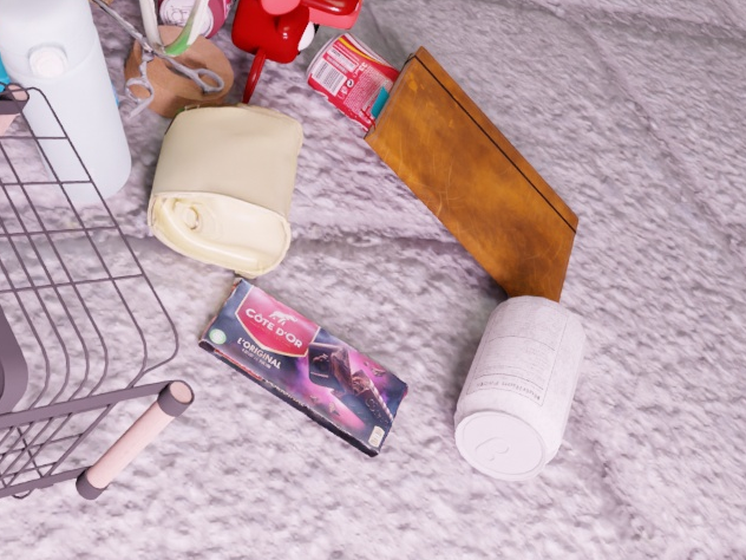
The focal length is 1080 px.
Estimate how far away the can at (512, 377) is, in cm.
82.8
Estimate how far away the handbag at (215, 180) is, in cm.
85.6
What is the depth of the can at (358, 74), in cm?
102.2
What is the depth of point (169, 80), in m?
0.946
